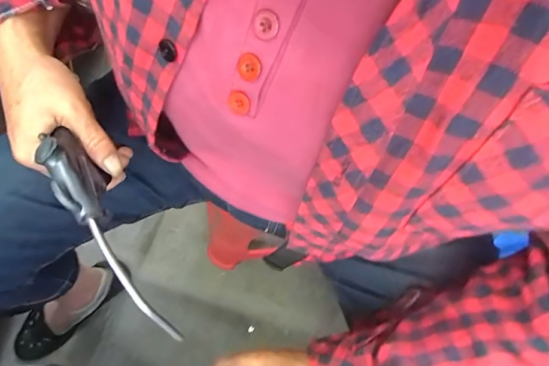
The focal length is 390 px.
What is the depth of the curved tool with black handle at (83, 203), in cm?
26.7
